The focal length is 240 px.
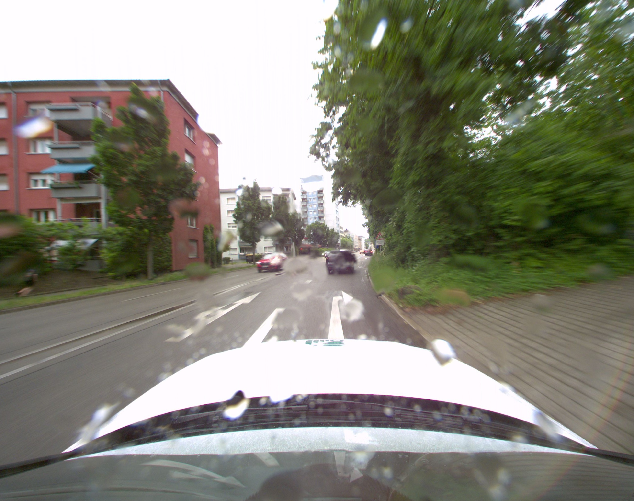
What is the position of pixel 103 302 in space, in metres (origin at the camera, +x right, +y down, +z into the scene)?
(-7.82, 1.90, 8.51)

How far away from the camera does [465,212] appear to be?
24.5 ft

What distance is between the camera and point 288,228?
134 ft

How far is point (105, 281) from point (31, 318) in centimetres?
926

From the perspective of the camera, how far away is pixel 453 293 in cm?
570

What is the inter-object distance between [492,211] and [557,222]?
1548 millimetres

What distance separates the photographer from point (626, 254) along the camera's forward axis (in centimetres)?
538

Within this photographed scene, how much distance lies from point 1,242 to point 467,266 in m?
18.6

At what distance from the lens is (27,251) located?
1134cm

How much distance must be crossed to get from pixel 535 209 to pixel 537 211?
1.01 feet

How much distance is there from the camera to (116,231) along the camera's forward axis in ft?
49.0

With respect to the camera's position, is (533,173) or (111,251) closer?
(533,173)

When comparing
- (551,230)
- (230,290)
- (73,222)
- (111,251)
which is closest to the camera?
(551,230)

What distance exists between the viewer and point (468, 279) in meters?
6.01

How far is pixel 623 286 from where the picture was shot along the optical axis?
4.53 m

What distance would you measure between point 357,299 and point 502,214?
4305 millimetres

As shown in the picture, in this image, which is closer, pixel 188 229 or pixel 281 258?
pixel 281 258

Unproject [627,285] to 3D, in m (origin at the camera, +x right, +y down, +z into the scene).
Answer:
(5.83, 0.68, 4.52)

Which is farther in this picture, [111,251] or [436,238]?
[111,251]

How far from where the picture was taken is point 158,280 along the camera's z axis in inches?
578

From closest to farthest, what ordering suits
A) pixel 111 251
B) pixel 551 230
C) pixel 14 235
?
pixel 551 230 < pixel 14 235 < pixel 111 251

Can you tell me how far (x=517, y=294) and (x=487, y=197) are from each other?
2690 mm

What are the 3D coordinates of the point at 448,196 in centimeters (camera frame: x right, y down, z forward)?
(370, -150, 690)
